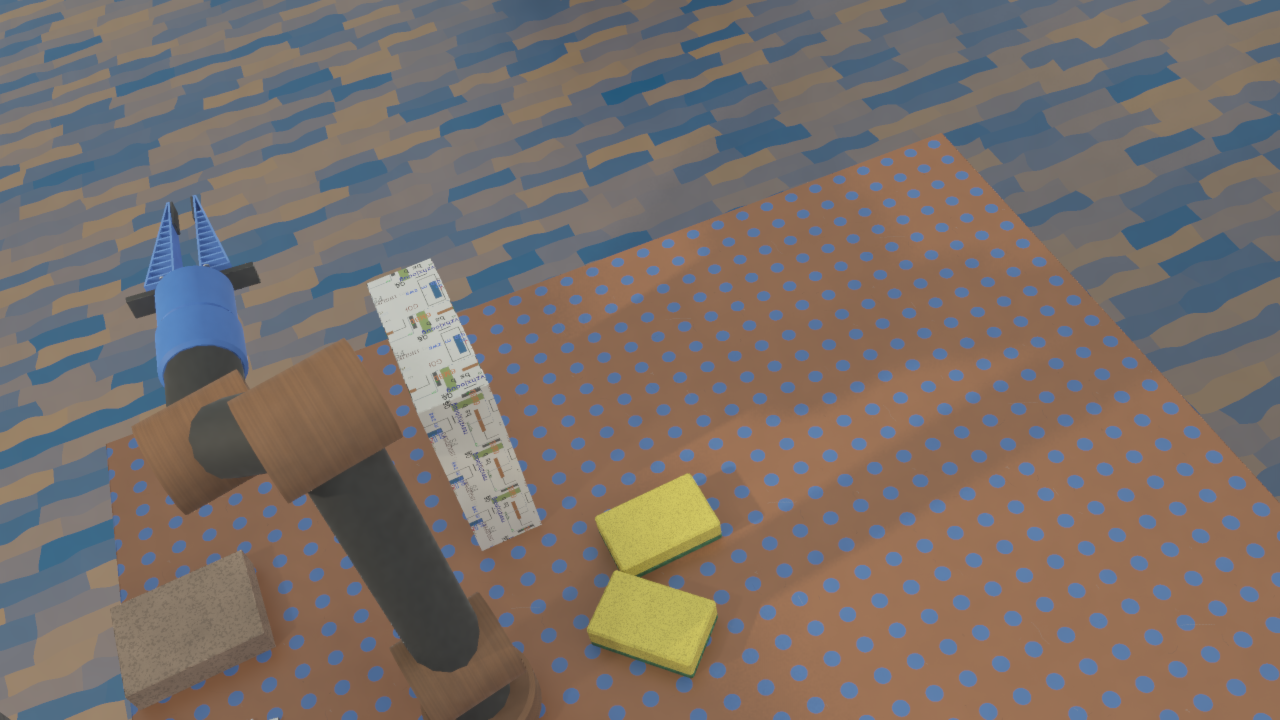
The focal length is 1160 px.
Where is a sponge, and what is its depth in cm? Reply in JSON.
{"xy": [653, 623], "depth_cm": 96.7}
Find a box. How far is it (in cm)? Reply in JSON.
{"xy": [454, 403], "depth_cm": 91.0}
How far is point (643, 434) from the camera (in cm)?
112.3
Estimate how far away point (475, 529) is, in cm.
103.7
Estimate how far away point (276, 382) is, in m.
0.694
